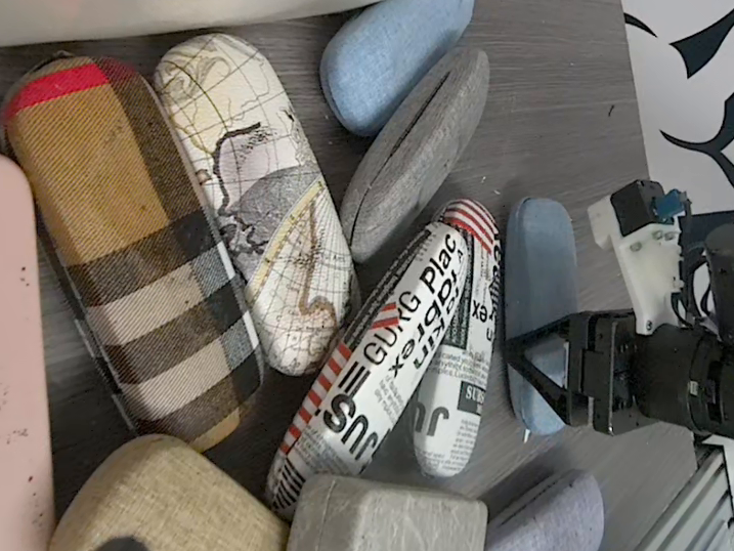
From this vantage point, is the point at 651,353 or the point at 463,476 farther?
the point at 463,476

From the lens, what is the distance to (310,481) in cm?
31.9

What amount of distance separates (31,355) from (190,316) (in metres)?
0.06

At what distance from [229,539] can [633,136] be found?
0.58 m

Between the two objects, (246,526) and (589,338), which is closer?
(246,526)

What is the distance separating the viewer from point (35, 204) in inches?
10.77

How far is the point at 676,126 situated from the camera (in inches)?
29.70

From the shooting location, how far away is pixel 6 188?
0.26 meters

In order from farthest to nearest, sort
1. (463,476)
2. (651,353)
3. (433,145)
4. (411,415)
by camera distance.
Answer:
(463,476)
(411,415)
(651,353)
(433,145)

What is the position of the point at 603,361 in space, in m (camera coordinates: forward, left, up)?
(0.408, -0.146, -0.047)

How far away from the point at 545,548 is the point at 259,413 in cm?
23.0

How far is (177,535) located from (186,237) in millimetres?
106

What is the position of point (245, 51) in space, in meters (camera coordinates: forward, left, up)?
(0.316, 0.053, 0.097)

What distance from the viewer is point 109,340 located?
0.932ft

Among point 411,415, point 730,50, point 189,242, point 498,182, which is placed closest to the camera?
point 189,242

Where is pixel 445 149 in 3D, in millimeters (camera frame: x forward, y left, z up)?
(395, -49, 71)

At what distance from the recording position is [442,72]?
0.41 metres

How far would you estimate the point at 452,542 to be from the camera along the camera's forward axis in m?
0.39

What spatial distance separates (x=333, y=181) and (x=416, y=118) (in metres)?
0.06

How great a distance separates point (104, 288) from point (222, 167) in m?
0.07

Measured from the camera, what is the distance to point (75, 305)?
0.939ft

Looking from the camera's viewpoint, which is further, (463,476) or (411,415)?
(463,476)

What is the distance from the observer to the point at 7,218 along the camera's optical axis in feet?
0.85
